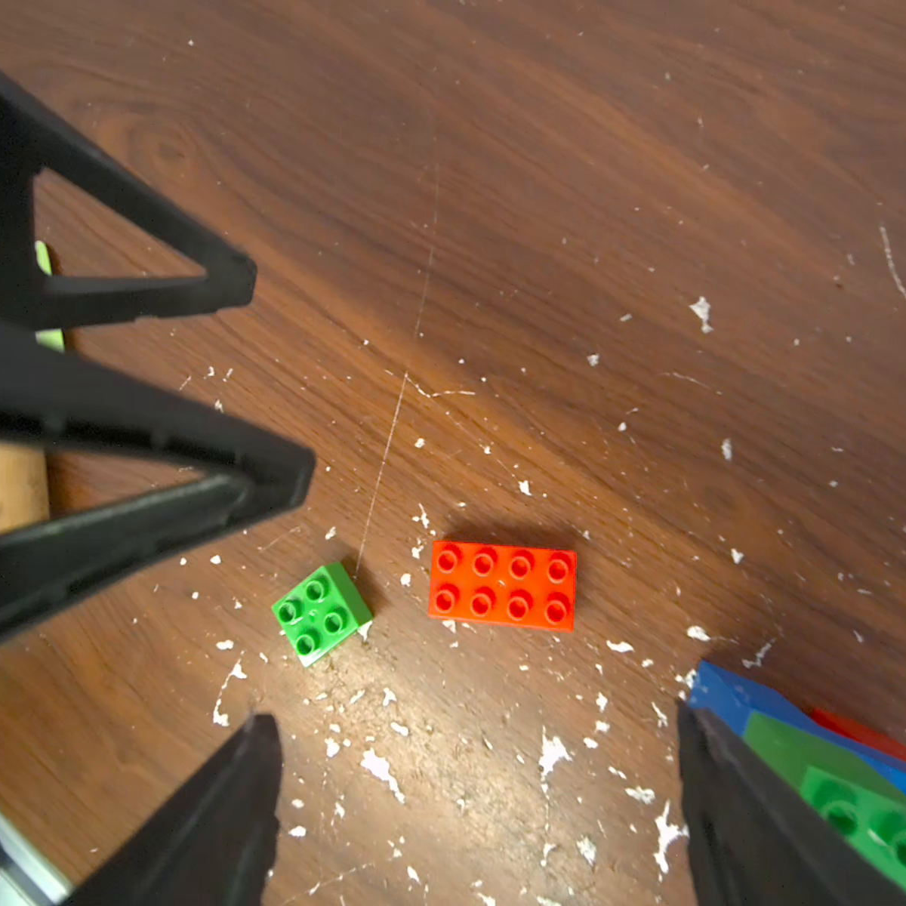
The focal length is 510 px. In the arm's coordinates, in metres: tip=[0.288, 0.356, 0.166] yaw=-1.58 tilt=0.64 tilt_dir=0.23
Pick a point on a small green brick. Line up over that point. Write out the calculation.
Small green brick: pixel (322, 613)
Going straight down, the gripper lands at: (516, 631)
Error right in the picture: about -0.089 m
Error up in the picture: about 0.004 m
Picture right, in the arm's axes = (cos(yaw), sin(yaw)) = (cos(-1.58), sin(-1.58)) = (-0.009, -1.000)
Picture up, in the arm's axes = (-sin(yaw), cos(yaw)) = (1.000, -0.009)
Move = error right * picture right + error up * picture up = -0.089 * (-0.009, -1.000) + 0.004 * (1.000, -0.009) = (0.005, 0.089) m
Goal = tip + move = (0.288, 0.356) + (0.005, 0.089) = (0.293, 0.445) m
Distance to move = sqrt(0.005^2 + 0.089^2) = 0.089 m
Lined up before the move (within 0.02 m)? 0.089 >= 0.02, so no
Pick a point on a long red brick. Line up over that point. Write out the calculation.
Long red brick: pixel (502, 586)
Going straight down, the gripper lands at: (516, 631)
Error right in the picture: about -0.006 m
Error up in the picture: about 0.017 m
Picture right, in the arm's axes = (cos(yaw), sin(yaw)) = (cos(-1.58), sin(-1.58)) = (-0.009, -1.000)
Picture up, in the arm's axes = (-sin(yaw), cos(yaw)) = (1.000, -0.009)
Move = error right * picture right + error up * picture up = -0.006 * (-0.009, -1.000) + 0.017 * (1.000, -0.009) = (0.017, 0.006) m
Goal = tip + move = (0.288, 0.356) + (0.017, 0.006) = (0.305, 0.362) m
Distance to move = sqrt(0.017^2 + 0.006^2) = 0.018 m
Lined up before the move (within 0.02 m)? 0.018 < 0.02, so yes
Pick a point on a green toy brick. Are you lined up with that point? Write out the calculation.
Green toy brick: pixel (853, 793)
Going straight down, the gripper lands at: (516, 631)
Error right in the picture: about 0.089 m
Error up in the picture: about -0.022 m
Picture right, in the arm's axes = (cos(yaw), sin(yaw)) = (cos(-1.58), sin(-1.58)) = (-0.009, -1.000)
Picture up, in the arm's axes = (-sin(yaw), cos(yaw)) = (1.000, -0.009)
Move = error right * picture right + error up * picture up = 0.089 * (-0.009, -1.000) + (-0.022) * (1.000, -0.009) = (-0.023, -0.089) m
Goal = tip + move = (0.288, 0.356) + (-0.023, -0.089) = (0.265, 0.267) m
Distance to move = sqrt((-0.023)^2 + (-0.089)^2) = 0.092 m
Lined up (within 0.02 m)? 0.092 >= 0.02, so no
